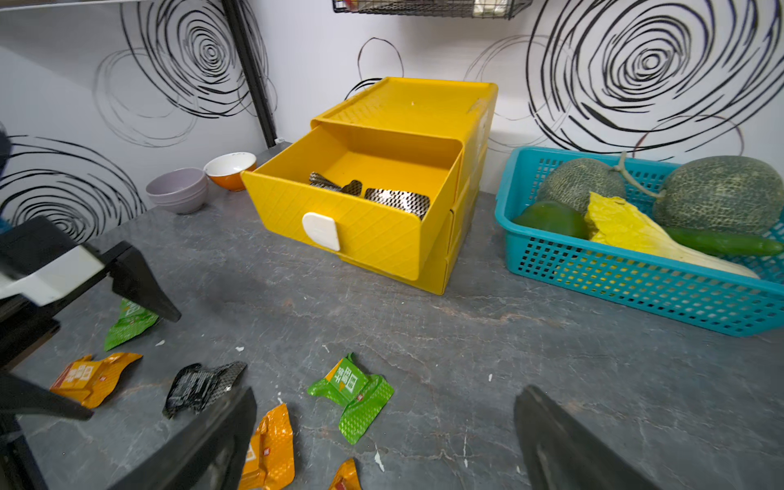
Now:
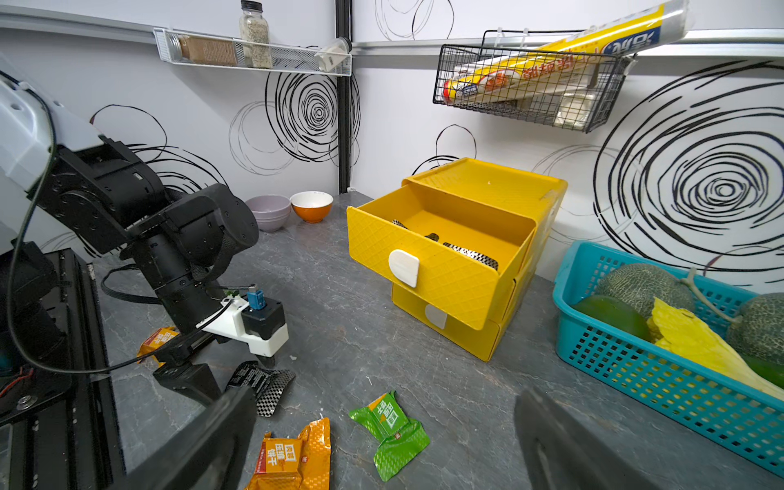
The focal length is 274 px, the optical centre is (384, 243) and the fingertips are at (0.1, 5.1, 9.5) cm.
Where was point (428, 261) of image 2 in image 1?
[346, 218]
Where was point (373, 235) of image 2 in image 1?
[280, 200]
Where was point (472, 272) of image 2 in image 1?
[393, 222]
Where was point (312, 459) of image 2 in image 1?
[275, 449]
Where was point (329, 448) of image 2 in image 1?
[290, 432]
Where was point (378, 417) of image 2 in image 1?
[337, 385]
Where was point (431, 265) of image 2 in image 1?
[350, 222]
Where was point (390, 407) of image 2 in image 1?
[349, 371]
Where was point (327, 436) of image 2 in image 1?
[286, 421]
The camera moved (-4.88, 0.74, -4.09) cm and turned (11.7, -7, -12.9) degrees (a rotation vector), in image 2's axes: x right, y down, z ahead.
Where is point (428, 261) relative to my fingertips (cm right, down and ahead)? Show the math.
In image 1: (346, 218)
Lens distortion: small
With the camera's turn undone = (346, 218) rotated by (-11.7, 7, 12.9) degrees = (380, 270)
Shift in x = 380 - 428 = -48 px
Pixels from centre = 380 - 384 = -4 px
Depth = (focal length × move right - pixels from centre × move ahead) / shift = (274 × (-4.88) - (-4) × (-4.09)) / (-48) = (-1337.12 - 16.36) / (-48) = -1353.48 / (-48) = 28.2 cm
Right of the camera ≈ 4.6 cm
Down from the camera ≈ 1.7 cm
Offset = (right, down, depth) - fingertips = (4.6, 1.7, 28.2) - (0.1, 5.1, 9.5) = (4.5, -3.4, 18.7) cm
Between the fingers? no
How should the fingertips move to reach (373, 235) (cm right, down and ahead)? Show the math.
In image 1: (280, 200)
Lens distortion: small
With the camera's turn undone = (280, 200) rotated by (-11.7, 7, 12.9) degrees = (323, 239)
Shift in x = 323 - 373 = -50 px
Pixels from centre = 323 - 384 = -61 px
Depth = (focal length × move right - pixels from centre × move ahead) / shift = (274 × (-4.88) - (-61) × (-4.09)) / (-50) = (-1337.12 - 249.49) / (-50) = -1586.61 / (-50) = 31.7 cm
Right of the camera = (x - centre x) × depth / focal length = (373 - 384) × 31.7 / 274 = -1.3 cm
Down from the camera = (y - centre y) × depth / focal length = (235 - 243) × 31.7 / 274 = -0.9 cm
Offset = (right, down, depth) - fingertips = (-1.3, -0.9, 31.7) - (0.1, 5.1, 9.5) = (-1.4, -6.0, 22.2) cm
Between the fingers? no
